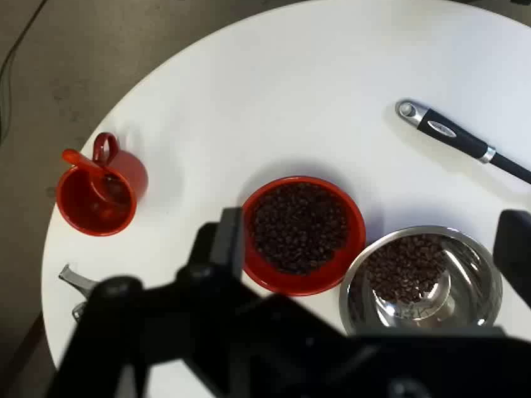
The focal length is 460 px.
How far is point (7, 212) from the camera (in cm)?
145.6
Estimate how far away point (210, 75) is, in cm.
56.3
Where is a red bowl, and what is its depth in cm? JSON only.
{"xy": [296, 283], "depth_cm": 59.1}
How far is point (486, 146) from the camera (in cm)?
55.0
